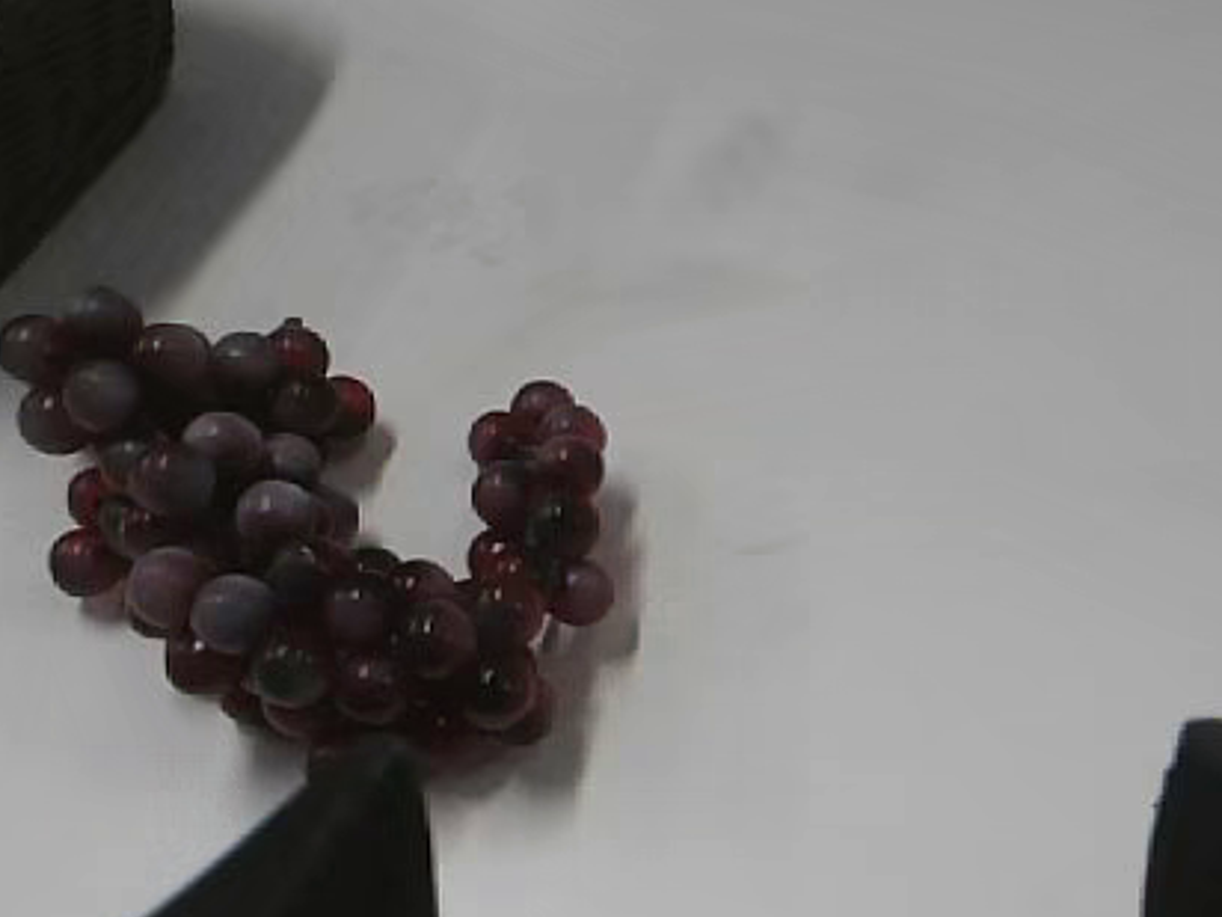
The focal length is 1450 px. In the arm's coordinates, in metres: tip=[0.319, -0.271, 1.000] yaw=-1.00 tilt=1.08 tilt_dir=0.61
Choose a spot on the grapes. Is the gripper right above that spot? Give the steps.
Grapes: at (309, 526)
Spot straight below the gripper: below the picture
Gap right in the picture: about -0.123 m
Gap up in the picture: about 0.162 m
Picture right, in the arm's axes = (cos(yaw), sin(yaw)) = (cos(-1.00), sin(-1.00)) = (0.540, -0.841)
Picture up, in the arm's axes = (-sin(yaw), cos(yaw)) = (0.841, 0.540)
Move = gap right * picture right + gap up * picture up = -0.123 * (0.540, -0.841) + 0.162 * (0.841, 0.540) = (0.070, 0.191) m
Goal = tip + move = (0.319, -0.271) + (0.070, 0.191) = (0.389, -0.080) m
Distance to move = sqrt(0.070^2 + 0.191^2) = 0.203 m
Lined up (within 0.02 m)? 0.203 >= 0.02, so no
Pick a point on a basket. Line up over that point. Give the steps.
Basket: at (25, 99)
Spot straight below the gripper: below the picture
Gap right in the picture: about -0.221 m
Gap up in the picture: about 0.300 m
Picture right, in the arm's axes = (cos(yaw), sin(yaw)) = (cos(-1.00), sin(-1.00)) = (0.540, -0.841)
Picture up, in the arm's axes = (-sin(yaw), cos(yaw)) = (0.841, 0.540)
Move = gap right * picture right + gap up * picture up = -0.221 * (0.540, -0.841) + 0.300 * (0.841, 0.540) = (0.133, 0.348) m
Goal = tip + move = (0.319, -0.271) + (0.133, 0.348) = (0.452, 0.077) m
Distance to move = sqrt(0.133^2 + 0.348^2) = 0.373 m
Lined up before moving (within 0.02 m)? 0.373 >= 0.02, so no
